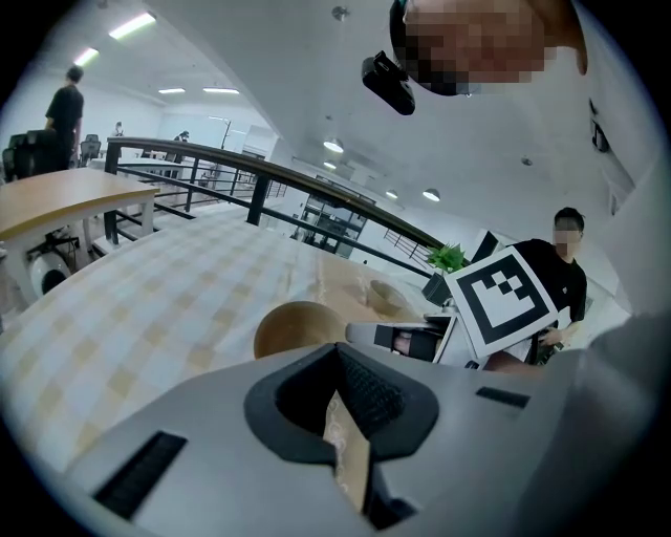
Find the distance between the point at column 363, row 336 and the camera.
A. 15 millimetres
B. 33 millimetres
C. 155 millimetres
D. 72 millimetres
C
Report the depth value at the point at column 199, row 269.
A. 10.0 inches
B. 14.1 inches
A
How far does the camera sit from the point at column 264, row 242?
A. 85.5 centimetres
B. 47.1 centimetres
B
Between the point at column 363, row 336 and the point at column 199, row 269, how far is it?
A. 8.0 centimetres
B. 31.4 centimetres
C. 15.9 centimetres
B
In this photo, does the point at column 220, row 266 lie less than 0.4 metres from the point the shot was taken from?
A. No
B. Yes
B
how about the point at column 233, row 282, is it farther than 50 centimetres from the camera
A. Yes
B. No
B
